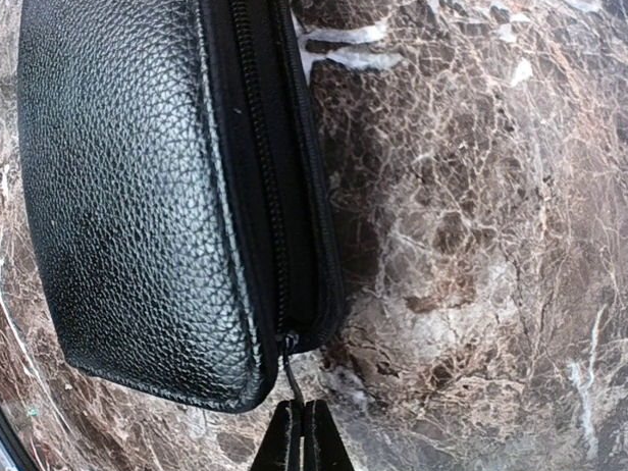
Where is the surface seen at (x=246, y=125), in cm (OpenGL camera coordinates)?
(-1.3, 2.1, -6.5)

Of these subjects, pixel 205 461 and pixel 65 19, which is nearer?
pixel 65 19

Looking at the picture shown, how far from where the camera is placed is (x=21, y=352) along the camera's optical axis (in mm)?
152

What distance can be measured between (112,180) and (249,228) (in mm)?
36

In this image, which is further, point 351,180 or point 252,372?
point 351,180

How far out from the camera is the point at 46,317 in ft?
0.449

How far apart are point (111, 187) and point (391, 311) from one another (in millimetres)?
78

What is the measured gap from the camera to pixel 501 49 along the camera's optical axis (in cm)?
7.5

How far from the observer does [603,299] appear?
0.075 meters

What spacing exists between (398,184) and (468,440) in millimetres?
83

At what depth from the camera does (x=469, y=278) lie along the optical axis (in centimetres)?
8.6

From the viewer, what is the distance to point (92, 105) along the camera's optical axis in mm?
70

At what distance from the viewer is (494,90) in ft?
0.253

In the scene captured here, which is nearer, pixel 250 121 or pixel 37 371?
pixel 250 121

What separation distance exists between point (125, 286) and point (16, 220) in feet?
0.417

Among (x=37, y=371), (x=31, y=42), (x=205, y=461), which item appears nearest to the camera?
(x=31, y=42)

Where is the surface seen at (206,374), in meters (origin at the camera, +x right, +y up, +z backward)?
(-0.023, -0.030, -0.068)

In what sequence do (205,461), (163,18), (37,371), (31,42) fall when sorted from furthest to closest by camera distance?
(37,371) > (205,461) > (31,42) > (163,18)

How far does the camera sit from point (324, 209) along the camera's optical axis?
0.086 metres

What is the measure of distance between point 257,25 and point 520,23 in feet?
0.230

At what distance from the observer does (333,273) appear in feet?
0.279

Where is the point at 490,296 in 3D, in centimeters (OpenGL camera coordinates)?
(4.8, -1.6, -8.5)

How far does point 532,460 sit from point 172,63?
15.3 cm
